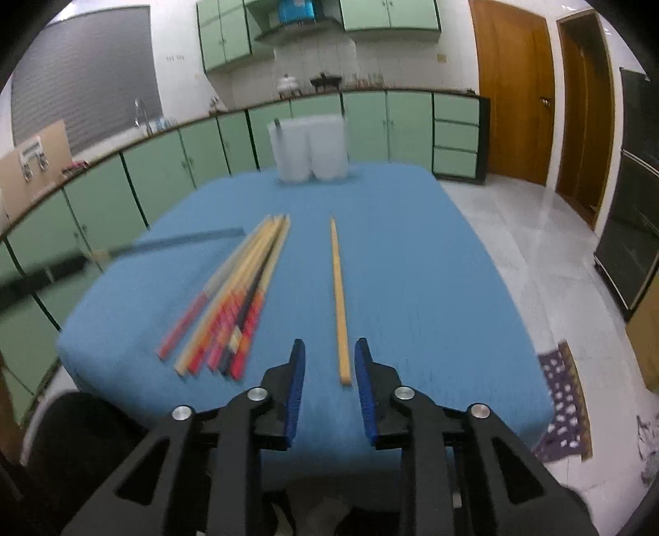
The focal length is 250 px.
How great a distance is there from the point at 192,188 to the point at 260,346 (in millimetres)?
1871

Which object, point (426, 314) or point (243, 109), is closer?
point (426, 314)

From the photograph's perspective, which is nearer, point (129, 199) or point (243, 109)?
point (129, 199)

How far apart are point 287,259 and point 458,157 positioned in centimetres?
205.1

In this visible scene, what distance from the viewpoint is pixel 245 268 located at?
257 mm

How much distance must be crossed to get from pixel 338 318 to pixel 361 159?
83.54 inches

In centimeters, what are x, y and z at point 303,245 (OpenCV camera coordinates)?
(-3.0, -4.0, 28.7)

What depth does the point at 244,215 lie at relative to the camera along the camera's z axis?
0.382m

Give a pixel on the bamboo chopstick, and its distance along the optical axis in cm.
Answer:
(339, 305), 20.4 cm

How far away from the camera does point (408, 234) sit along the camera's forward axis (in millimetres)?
285

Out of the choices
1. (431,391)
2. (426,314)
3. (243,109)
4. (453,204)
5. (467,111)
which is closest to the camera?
(431,391)

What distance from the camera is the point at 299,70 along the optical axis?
198.0cm

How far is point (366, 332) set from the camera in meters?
0.185

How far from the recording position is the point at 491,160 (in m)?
1.997

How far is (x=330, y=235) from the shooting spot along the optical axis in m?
0.299

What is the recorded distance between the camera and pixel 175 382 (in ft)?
0.526

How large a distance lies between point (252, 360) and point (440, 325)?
14.5cm

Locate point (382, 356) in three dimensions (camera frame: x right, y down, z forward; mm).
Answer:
(36, 52, 168)
